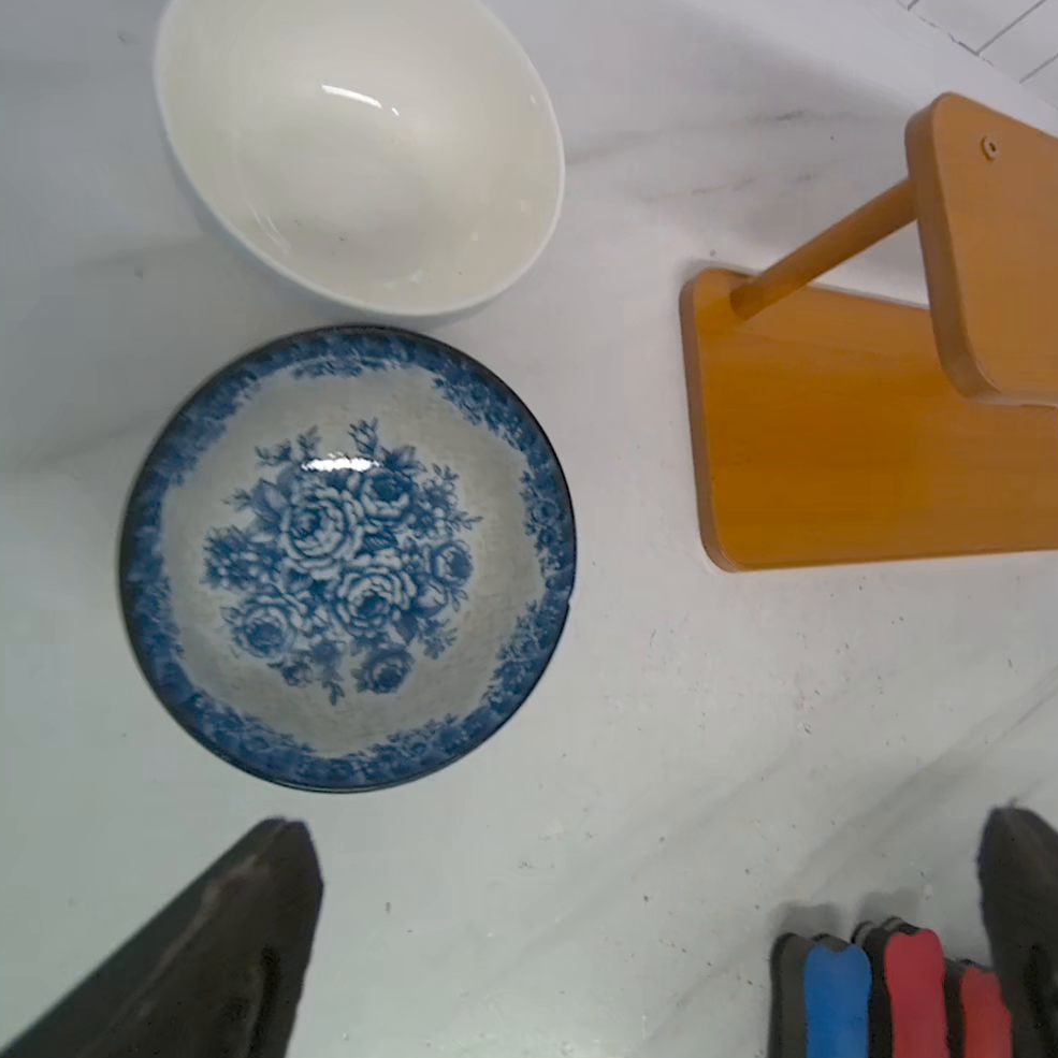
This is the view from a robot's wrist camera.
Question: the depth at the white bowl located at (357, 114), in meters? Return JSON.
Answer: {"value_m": 0.271}

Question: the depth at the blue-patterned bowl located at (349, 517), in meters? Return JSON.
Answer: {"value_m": 0.240}

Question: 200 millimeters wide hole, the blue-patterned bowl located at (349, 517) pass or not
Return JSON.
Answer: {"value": true}

